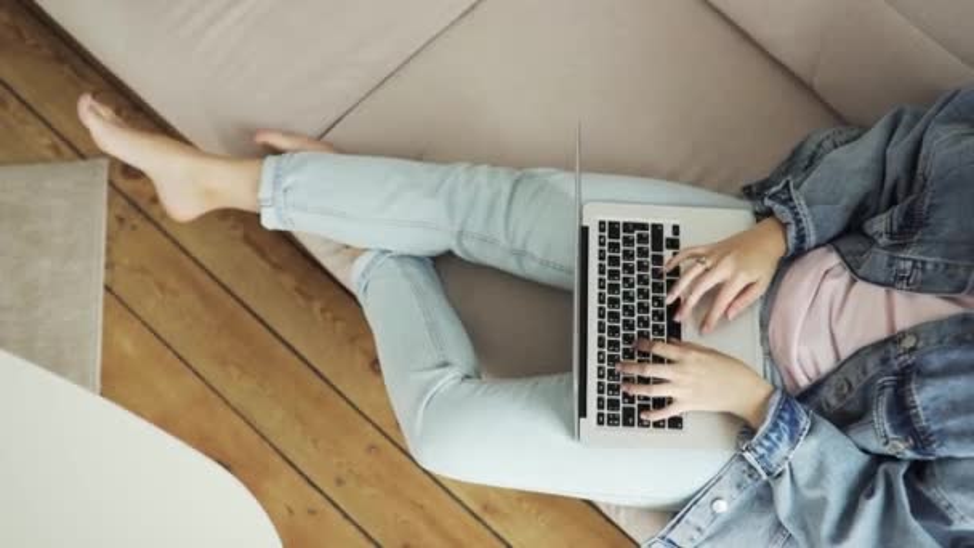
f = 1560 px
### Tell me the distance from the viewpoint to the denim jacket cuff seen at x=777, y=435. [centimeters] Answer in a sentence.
The depth of the denim jacket cuff seen at x=777, y=435 is 188.1 cm.

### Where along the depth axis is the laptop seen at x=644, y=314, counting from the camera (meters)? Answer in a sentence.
From the viewpoint of this photo, the laptop seen at x=644, y=314 is 1.965 m away.

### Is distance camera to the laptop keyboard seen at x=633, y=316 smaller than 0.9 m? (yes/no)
no

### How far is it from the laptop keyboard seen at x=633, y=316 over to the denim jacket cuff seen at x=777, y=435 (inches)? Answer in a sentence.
The direct distance between the laptop keyboard seen at x=633, y=316 and the denim jacket cuff seen at x=777, y=435 works out to 9.2 in.

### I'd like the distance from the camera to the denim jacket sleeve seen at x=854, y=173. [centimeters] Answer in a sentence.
The denim jacket sleeve seen at x=854, y=173 appears at a camera distance of 199.0 cm.

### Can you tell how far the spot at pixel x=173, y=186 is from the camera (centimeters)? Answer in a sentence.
The spot at pixel x=173, y=186 appears at a camera distance of 215.0 cm.

